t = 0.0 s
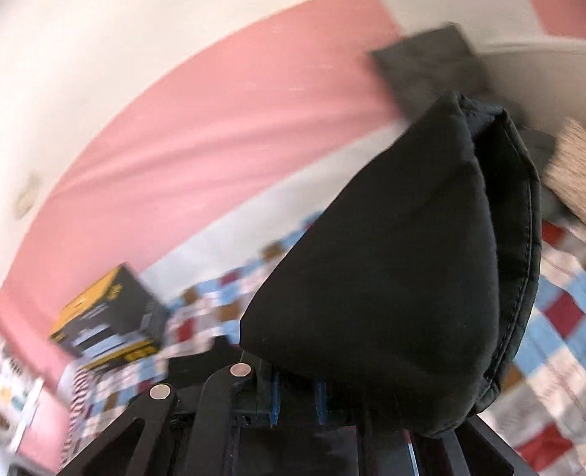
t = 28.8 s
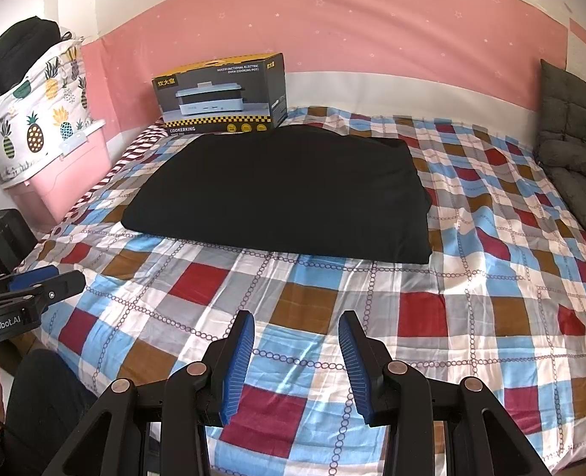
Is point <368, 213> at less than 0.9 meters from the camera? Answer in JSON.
{"answer": true}
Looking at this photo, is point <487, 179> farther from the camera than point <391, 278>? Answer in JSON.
{"answer": true}
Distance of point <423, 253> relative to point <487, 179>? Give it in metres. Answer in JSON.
{"answer_m": 0.45}
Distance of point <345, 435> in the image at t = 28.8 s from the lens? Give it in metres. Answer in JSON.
{"answer_m": 0.20}
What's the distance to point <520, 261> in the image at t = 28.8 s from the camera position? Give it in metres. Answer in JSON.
{"answer_m": 0.34}
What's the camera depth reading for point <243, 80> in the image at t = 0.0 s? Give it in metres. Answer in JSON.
{"answer_m": 0.60}
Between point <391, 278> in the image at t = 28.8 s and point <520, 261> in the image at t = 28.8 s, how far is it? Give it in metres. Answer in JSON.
{"answer_m": 0.27}
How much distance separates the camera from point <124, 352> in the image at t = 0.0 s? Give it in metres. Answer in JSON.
{"answer_m": 0.65}
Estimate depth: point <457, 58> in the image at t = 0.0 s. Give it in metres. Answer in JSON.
{"answer_m": 0.54}
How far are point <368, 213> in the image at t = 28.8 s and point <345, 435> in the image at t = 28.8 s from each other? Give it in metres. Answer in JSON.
{"answer_m": 0.28}
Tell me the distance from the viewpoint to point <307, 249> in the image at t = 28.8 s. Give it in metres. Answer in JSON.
{"answer_m": 0.37}
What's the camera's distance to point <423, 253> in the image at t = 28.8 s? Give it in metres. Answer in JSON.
{"answer_m": 0.32}
